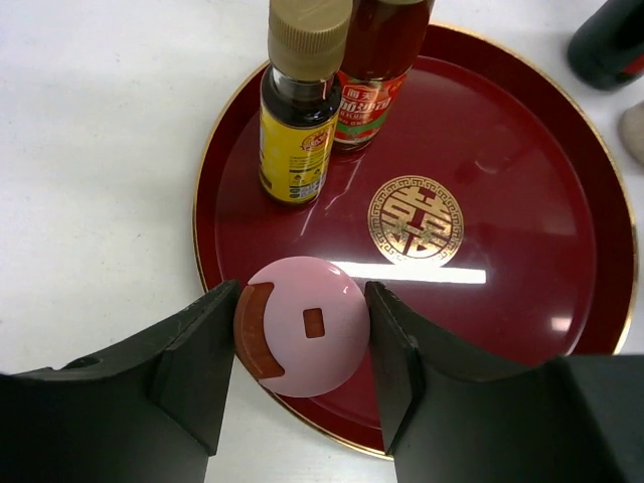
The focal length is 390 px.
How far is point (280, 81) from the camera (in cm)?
15.7
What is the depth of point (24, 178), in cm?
25.7
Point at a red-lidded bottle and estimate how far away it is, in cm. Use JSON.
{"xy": [387, 29], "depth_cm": 17.4}
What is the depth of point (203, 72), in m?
0.29
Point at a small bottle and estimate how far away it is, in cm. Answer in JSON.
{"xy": [307, 29], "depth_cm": 12.6}
